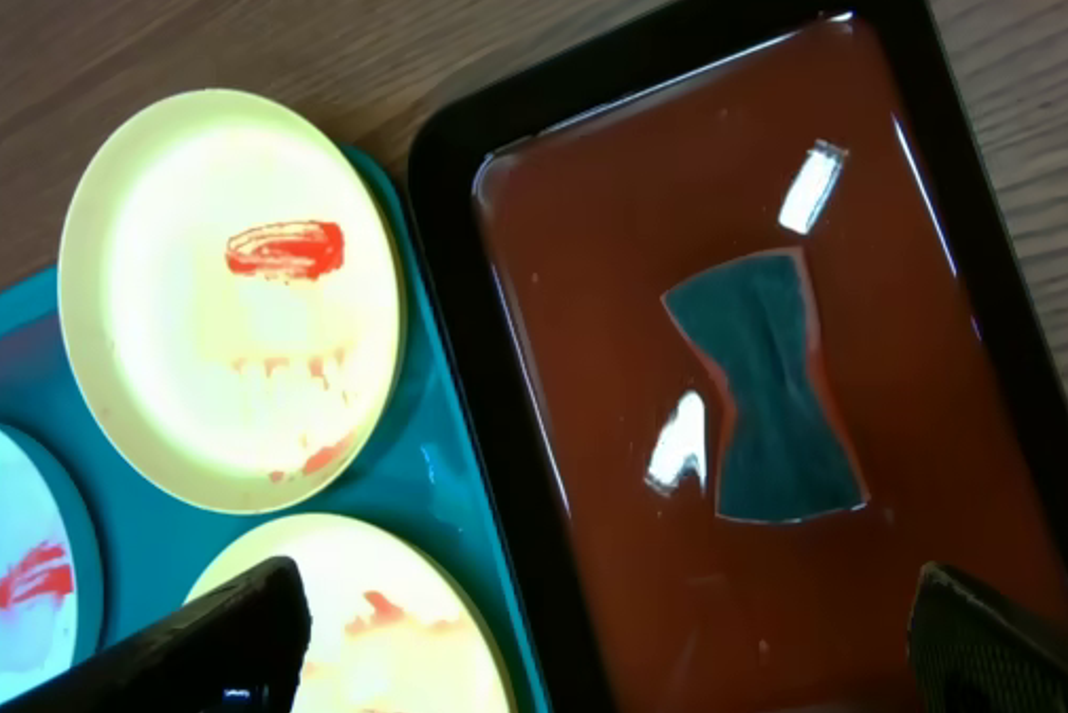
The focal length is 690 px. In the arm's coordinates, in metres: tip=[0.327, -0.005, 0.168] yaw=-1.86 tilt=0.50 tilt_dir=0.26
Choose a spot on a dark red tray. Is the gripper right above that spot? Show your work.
Dark red tray: pixel (567, 244)
Going straight down, the gripper lands at: (726, 444)
Gap right in the picture ≈ -0.066 m
Gap up in the picture ≈ 0.075 m
Picture right, in the arm's axes = (cos(yaw), sin(yaw)) = (cos(-1.86), sin(-1.86)) = (-0.285, -0.958)
Picture up, in the arm's axes = (-sin(yaw), cos(yaw)) = (0.958, -0.285)
Move = gap right * picture right + gap up * picture up = -0.066 * (-0.285, -0.958) + 0.075 * (0.958, -0.285) = (0.091, 0.042) m
Goal = tip + move = (0.327, -0.005) + (0.091, 0.042) = (0.418, 0.037) m
Distance to move = sqrt(0.091^2 + 0.042^2) = 0.100 m
Lined up (within 0.02 m)? 0.100 >= 0.02, so no
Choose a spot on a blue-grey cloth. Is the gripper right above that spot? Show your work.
Blue-grey cloth: pixel (768, 392)
Going straight down, the gripper lands at: (726, 444)
Gap right in the picture ≈ 0.015 m
Gap up in the picture ≈ 0.019 m
Picture right, in the arm's axes = (cos(yaw), sin(yaw)) = (cos(-1.86), sin(-1.86)) = (-0.285, -0.958)
Picture up, in the arm's axes = (-sin(yaw), cos(yaw)) = (0.958, -0.285)
Move = gap right * picture right + gap up * picture up = 0.015 * (-0.285, -0.958) + 0.019 * (0.958, -0.285) = (0.014, -0.020) m
Goal = tip + move = (0.327, -0.005) + (0.014, -0.020) = (0.341, -0.025) m
Distance to move = sqrt(0.014^2 + (-0.020)^2) = 0.024 m
Lined up (within 0.02 m)? 0.024 >= 0.02, so no
